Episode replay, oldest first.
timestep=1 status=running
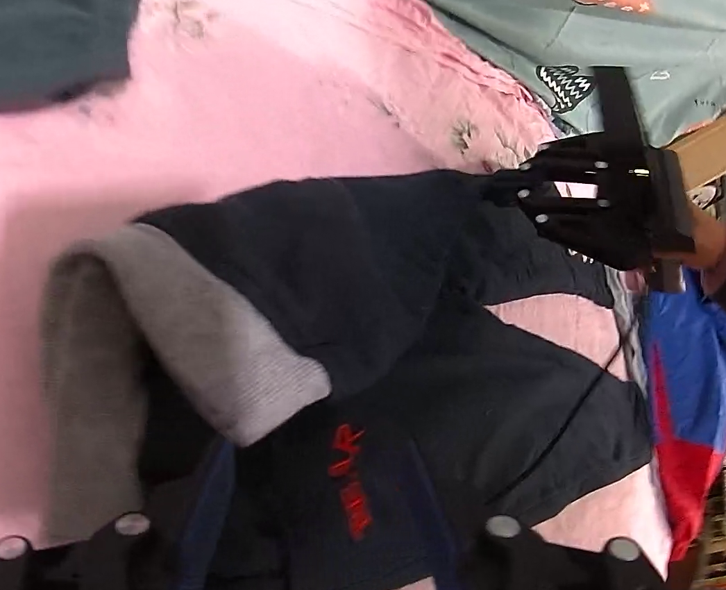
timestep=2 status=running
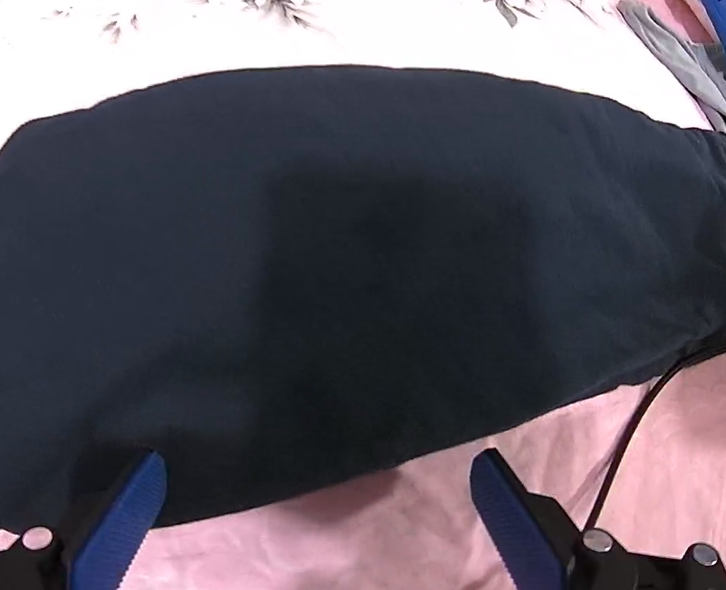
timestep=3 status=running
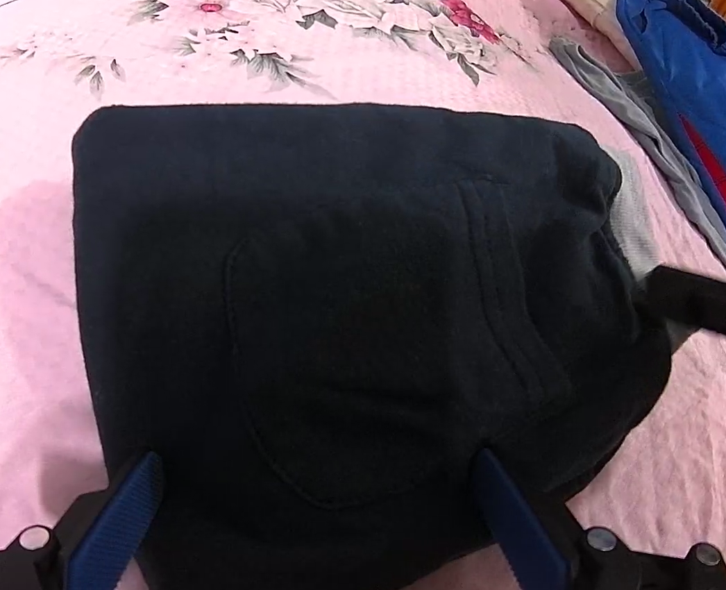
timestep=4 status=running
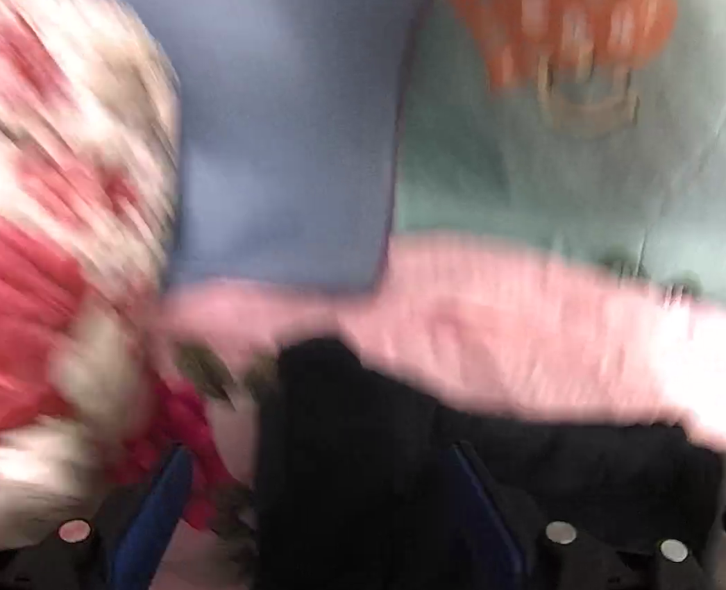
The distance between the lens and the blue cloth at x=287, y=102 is seven inches.
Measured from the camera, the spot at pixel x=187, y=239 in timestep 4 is eight inches away.
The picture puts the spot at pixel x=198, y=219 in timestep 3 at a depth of five inches.
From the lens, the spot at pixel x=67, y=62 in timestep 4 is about four inches away.
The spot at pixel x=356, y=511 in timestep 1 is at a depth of seven inches.
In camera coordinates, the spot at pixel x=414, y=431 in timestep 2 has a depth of five inches.
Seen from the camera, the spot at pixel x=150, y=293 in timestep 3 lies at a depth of four inches.
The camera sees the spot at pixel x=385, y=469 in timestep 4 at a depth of six inches.
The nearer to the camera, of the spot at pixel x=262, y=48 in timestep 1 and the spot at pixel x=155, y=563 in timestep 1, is the spot at pixel x=155, y=563 in timestep 1.
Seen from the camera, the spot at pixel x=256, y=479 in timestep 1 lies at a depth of six inches.
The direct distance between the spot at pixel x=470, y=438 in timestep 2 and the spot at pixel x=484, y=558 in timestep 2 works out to two inches.
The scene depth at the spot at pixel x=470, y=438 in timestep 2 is five inches.
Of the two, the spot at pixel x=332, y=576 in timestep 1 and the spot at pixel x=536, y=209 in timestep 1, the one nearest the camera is the spot at pixel x=332, y=576 in timestep 1.
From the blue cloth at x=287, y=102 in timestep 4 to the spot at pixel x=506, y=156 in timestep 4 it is six inches.
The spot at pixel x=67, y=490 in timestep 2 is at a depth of four inches.
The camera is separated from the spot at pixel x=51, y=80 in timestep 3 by seven inches.
